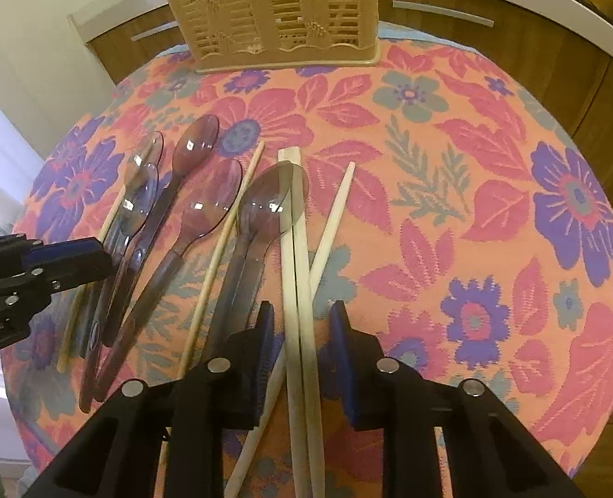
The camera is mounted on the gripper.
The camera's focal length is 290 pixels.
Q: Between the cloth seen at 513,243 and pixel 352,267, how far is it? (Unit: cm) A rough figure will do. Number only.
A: 9
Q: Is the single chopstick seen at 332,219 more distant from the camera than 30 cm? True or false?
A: false
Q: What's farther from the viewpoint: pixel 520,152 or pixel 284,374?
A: pixel 520,152
